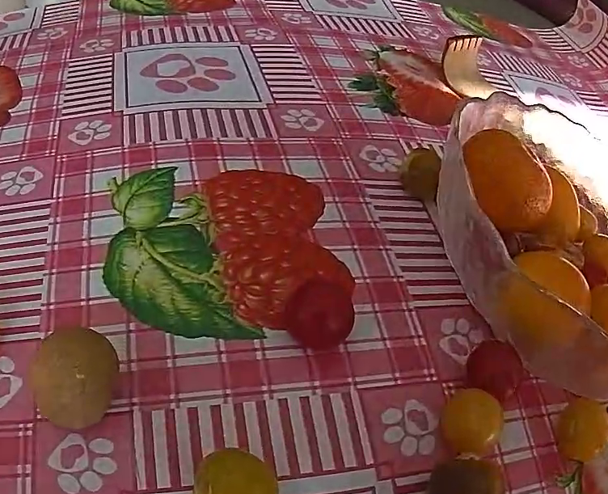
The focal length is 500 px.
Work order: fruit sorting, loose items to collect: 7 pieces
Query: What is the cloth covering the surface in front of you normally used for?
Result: Protecting and decorating a table
Query: how far away is the kiwi at x=73, y=377 from the red tomato at x=323, y=312
In cm, please. No need to be exact.
Result: approximately 7 cm
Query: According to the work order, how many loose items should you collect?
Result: 7 pieces
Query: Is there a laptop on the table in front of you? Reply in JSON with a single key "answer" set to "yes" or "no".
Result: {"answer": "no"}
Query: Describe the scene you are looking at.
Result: A table is covered with a pink and white checked cloth printed with berries, leaves and paw prints. A pale bowl on the right holds round orange fruit. More round items in red, yellow and brown lie loose on the cloth.
Query: Would the point at x=169, y=163 be farther from the viewpoint than the red tomato at x=323, y=312?
Result: yes
